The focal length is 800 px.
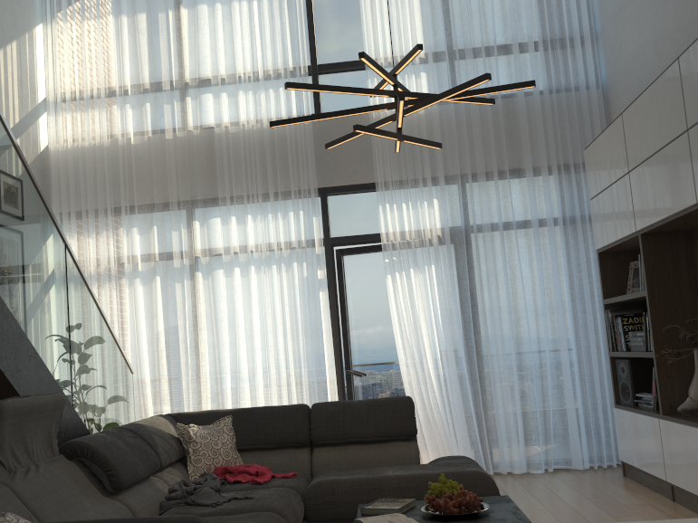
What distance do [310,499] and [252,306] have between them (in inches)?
107

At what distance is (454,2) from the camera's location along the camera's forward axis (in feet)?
22.7

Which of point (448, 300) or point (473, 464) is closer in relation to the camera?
point (473, 464)

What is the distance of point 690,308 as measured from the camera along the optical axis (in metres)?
5.17

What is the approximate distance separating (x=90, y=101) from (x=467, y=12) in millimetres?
3316

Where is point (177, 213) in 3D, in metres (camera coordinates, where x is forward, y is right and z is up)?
(6.86, -1.48, 0.42)

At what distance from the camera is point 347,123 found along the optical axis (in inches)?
273

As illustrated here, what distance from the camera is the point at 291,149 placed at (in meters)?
6.76

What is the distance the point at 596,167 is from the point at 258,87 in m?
2.88

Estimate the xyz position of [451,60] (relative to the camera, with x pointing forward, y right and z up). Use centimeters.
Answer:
(686, 86, 170)

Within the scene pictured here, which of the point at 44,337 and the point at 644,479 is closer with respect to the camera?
the point at 44,337

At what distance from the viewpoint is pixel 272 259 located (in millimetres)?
6785

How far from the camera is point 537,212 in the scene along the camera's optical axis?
262 inches

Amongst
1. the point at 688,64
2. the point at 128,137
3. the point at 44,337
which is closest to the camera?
the point at 44,337

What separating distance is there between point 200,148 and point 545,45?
3.04m

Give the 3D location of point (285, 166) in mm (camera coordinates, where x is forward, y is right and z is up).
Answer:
(6864, -544, 817)

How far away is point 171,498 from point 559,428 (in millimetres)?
3724

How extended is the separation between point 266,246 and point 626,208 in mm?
2835

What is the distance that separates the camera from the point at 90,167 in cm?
679

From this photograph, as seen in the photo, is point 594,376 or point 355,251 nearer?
point 594,376

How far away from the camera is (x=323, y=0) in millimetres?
7210

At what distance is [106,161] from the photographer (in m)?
6.77

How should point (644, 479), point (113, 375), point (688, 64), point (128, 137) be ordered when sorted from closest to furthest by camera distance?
point (688, 64) < point (113, 375) < point (644, 479) < point (128, 137)
